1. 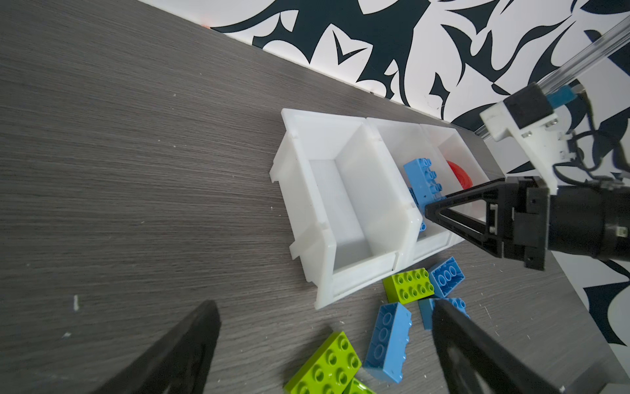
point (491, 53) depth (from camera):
54.2 cm
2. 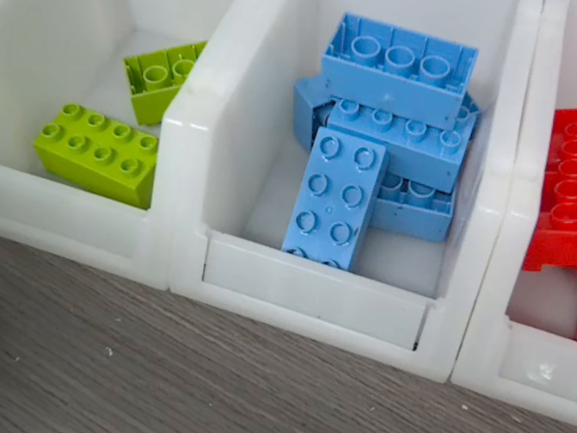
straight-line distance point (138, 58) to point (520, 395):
25.5 cm
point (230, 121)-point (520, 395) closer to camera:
point (520, 395)
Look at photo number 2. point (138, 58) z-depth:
33.4 cm
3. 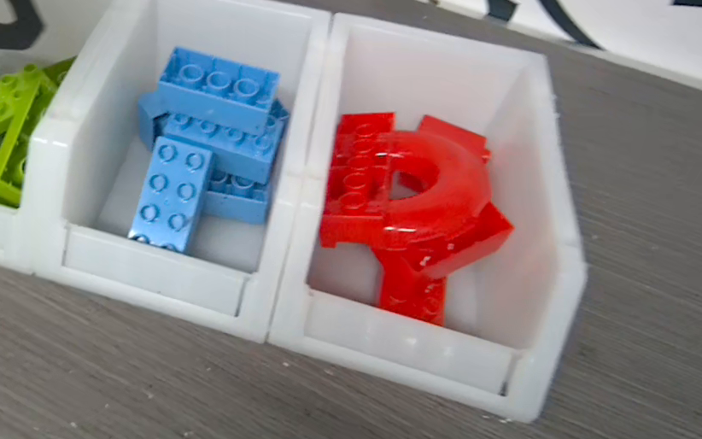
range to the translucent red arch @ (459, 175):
31.9 cm
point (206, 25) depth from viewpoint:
34.2 cm
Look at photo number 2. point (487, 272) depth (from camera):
20.1 cm
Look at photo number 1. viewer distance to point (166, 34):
31.2 cm
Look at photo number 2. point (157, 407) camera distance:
24.0 cm
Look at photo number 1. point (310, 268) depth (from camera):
21.7 cm
